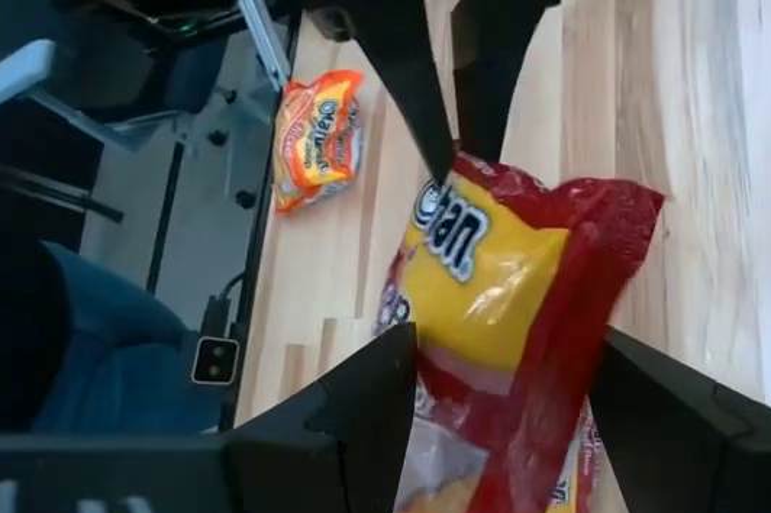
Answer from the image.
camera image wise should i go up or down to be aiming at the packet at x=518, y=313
To be aimed dead at the packet at x=518, y=313, I should move in my camera view up.
